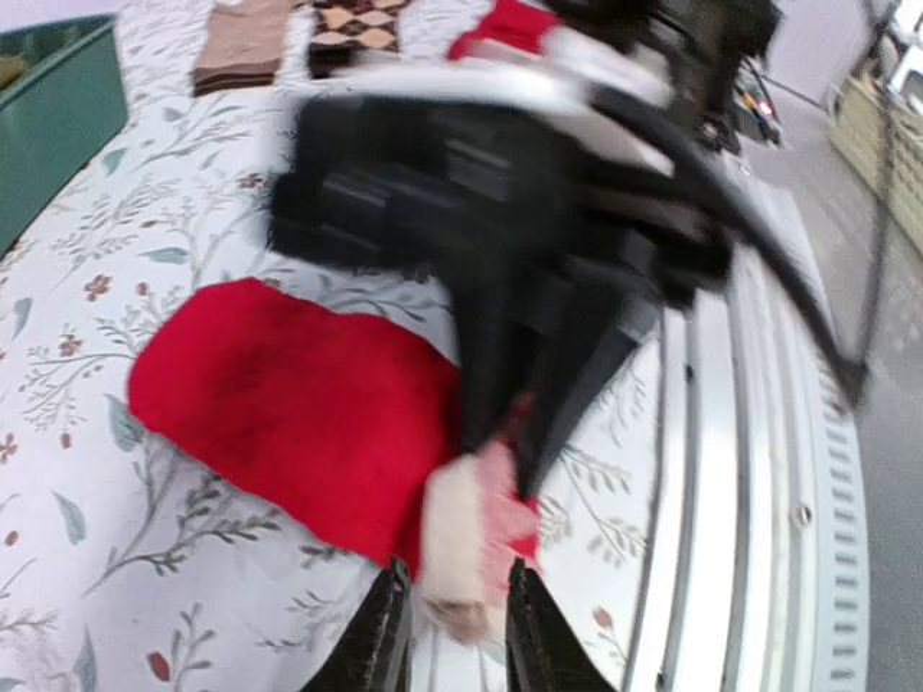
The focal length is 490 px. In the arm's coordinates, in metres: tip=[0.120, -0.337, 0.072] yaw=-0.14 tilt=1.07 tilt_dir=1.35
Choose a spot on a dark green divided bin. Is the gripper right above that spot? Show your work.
Dark green divided bin: pixel (65, 108)
Going straight down, the gripper lands at: (442, 601)
Gap right in the image: about -0.242 m
Gap up in the image: about 0.229 m
Image right, in the arm's axes = (cos(yaw), sin(yaw)) = (cos(-0.14), sin(-0.14)) = (0.990, -0.140)
Image up, in the arm's axes = (-sin(yaw), cos(yaw)) = (0.140, 0.990)
Move = gap right * image right + gap up * image up = -0.242 * (0.990, -0.140) + 0.229 * (0.140, 0.990) = (-0.208, 0.261) m
Target = tip + move = (0.120, -0.337) + (-0.208, 0.261) = (-0.088, -0.076) m
Length of the move = sqrt((-0.208)^2 + 0.261^2) = 0.334 m
Lined up (within 0.02 m)? 0.334 >= 0.02, so no
